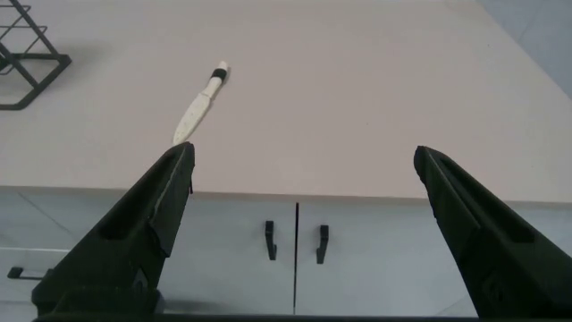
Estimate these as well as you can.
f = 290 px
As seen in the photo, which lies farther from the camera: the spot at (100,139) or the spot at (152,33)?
The spot at (152,33)
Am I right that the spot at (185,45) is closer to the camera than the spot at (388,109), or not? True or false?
False
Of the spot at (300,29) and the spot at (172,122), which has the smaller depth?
The spot at (172,122)
